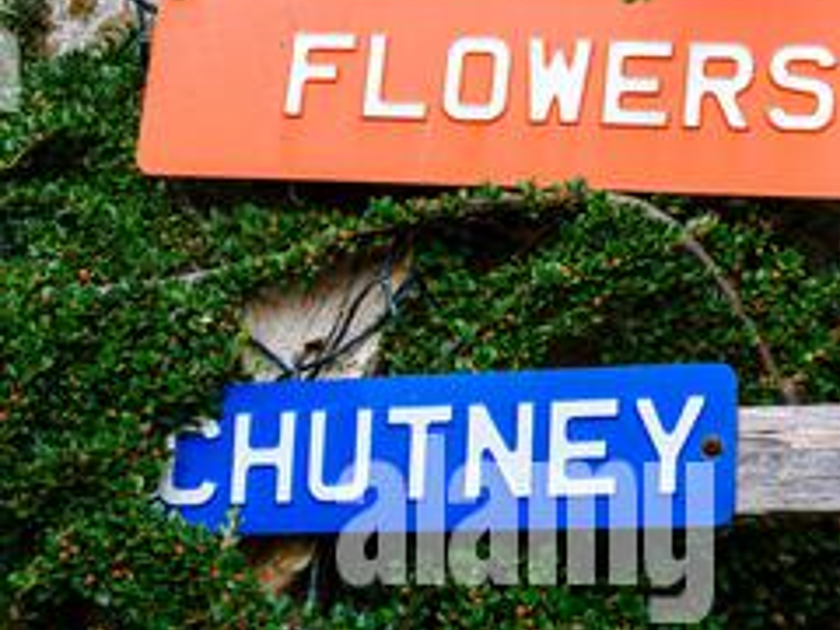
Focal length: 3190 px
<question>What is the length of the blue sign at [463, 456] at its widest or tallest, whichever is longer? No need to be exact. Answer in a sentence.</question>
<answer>Measured end to end, the blue sign at [463, 456] is approximately 1 foot.</answer>
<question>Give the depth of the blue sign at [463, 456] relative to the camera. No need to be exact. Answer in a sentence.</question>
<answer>The distance from the camera to the blue sign at [463, 456] is 6 feet.</answer>
